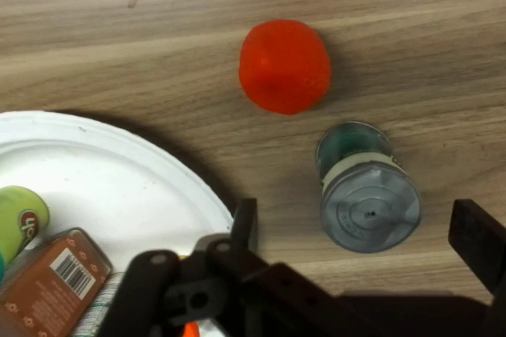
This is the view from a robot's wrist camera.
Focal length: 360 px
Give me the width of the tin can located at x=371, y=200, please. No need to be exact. roughly 4 centimetres
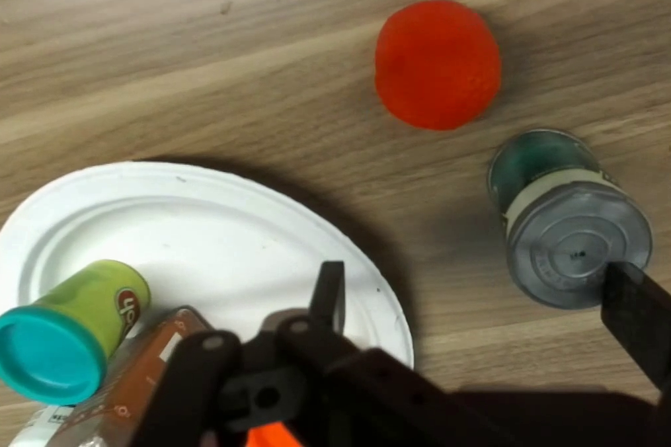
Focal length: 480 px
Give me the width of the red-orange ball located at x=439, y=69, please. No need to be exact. roughly 4 centimetres
